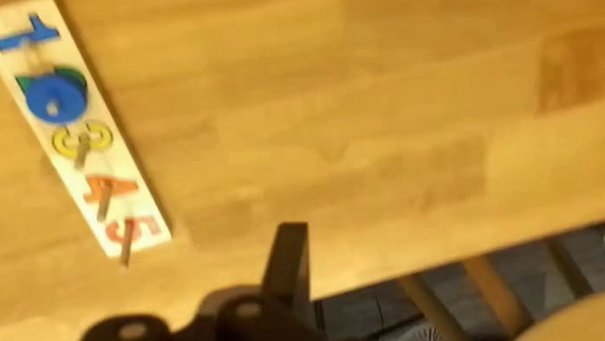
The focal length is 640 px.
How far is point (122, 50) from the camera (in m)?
0.443
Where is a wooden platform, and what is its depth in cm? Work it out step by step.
Pixel: (112, 163)
Edges: (9, 3), (133, 251)
Apparent size = √((133 - 9)² + (251 - 3)²) = 277 px
Actual size ≈ 21.3 cm
Depth = focal length · actual size / apparent size = 640 · 21.3 / 277 = 49.2 cm
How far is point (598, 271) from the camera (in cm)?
170.8
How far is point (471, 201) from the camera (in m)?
0.592
